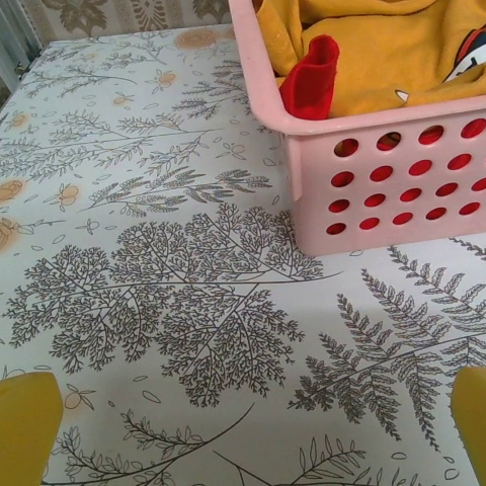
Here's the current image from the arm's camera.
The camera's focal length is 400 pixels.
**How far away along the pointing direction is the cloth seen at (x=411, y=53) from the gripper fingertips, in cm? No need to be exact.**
14 cm

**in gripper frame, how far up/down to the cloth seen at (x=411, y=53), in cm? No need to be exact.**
7 cm up

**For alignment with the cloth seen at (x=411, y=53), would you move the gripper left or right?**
right

